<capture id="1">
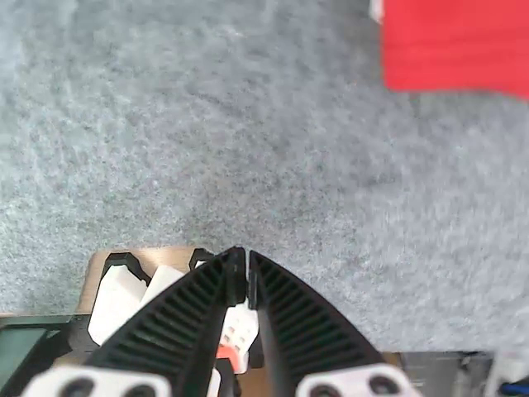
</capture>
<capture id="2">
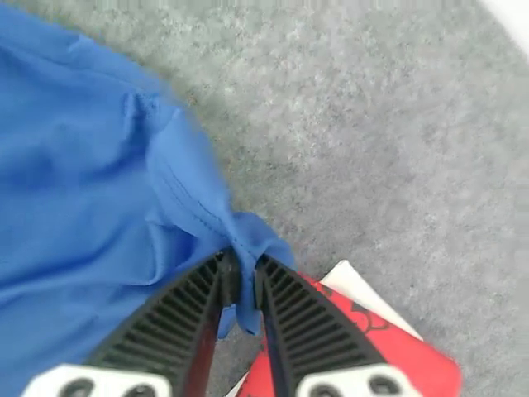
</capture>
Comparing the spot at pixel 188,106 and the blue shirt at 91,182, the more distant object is the spot at pixel 188,106.
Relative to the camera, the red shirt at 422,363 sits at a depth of 10.1 inches.
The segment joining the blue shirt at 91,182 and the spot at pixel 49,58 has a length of 2.5 inches.
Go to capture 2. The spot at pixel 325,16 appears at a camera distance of 10.0 inches.
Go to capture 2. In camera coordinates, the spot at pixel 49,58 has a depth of 7.1 inches.
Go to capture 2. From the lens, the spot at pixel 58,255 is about 7.4 inches away.
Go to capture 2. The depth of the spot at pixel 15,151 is 7.0 inches.
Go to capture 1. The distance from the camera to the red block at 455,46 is 5.1 inches.
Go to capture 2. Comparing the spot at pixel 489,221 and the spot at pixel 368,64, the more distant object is the spot at pixel 489,221.
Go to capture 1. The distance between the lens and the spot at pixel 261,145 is 7.5 inches.
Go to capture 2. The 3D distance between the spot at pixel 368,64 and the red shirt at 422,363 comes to 8.4 inches.
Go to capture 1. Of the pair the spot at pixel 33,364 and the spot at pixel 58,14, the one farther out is the spot at pixel 33,364.
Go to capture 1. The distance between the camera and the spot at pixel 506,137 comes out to 7.1 inches.
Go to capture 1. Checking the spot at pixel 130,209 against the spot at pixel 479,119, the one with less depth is the spot at pixel 479,119.
